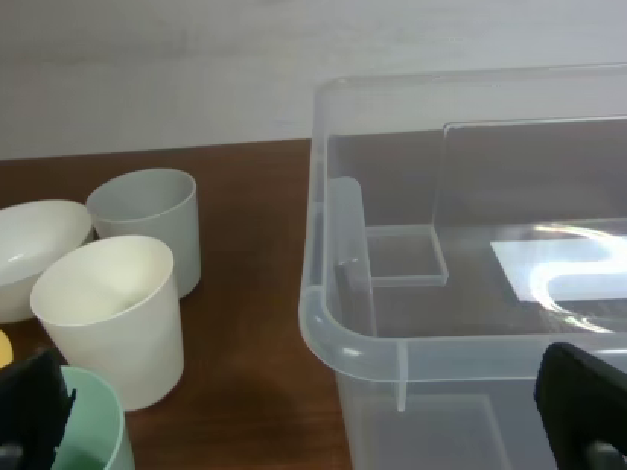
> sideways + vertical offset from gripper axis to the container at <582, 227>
22.9 cm to the right, then 13.1 cm down.
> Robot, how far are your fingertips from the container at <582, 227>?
Approximately 39.0 cm.
